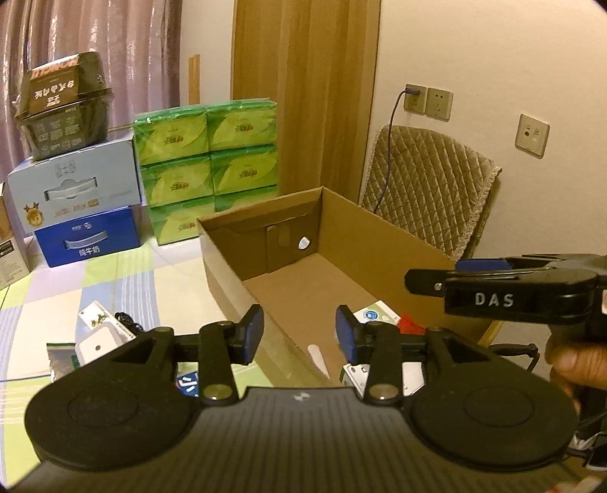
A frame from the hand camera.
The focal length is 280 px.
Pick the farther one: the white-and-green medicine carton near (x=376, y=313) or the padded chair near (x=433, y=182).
the padded chair

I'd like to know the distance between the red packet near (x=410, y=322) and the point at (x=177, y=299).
33.2 centimeters

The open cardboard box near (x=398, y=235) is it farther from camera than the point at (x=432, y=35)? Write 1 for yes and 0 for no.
0

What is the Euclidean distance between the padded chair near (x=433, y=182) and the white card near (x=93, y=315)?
82.1 centimeters

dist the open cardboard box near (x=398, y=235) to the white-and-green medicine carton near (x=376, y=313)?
10.5 centimeters

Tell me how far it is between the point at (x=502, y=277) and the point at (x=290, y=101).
75.4 centimeters

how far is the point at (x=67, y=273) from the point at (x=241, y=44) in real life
65.4 centimeters

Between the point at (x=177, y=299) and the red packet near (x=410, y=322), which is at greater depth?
the point at (x=177, y=299)

